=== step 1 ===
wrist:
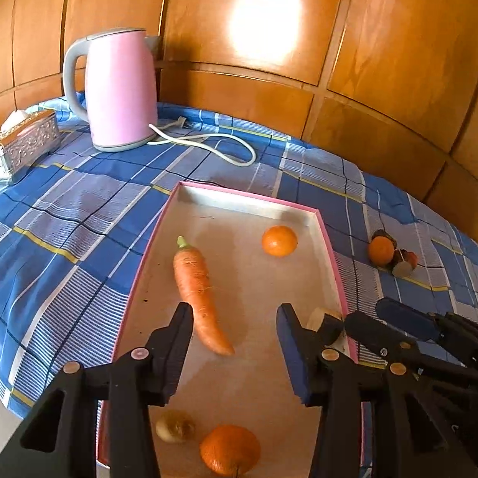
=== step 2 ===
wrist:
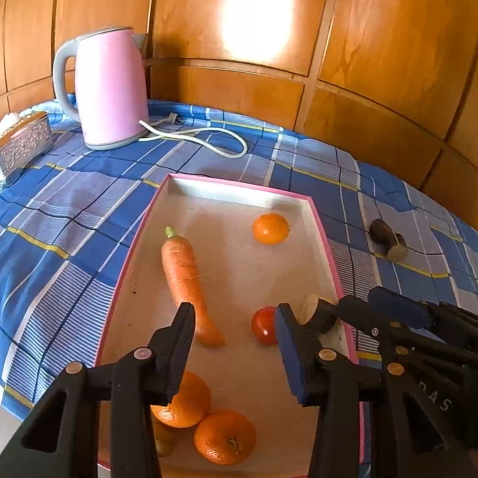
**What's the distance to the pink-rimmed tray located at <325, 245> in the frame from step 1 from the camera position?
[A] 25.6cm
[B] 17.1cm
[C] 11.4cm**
A

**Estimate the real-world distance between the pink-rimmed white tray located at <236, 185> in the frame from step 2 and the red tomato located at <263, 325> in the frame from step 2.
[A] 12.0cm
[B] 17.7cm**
B

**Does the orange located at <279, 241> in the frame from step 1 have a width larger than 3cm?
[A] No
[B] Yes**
B

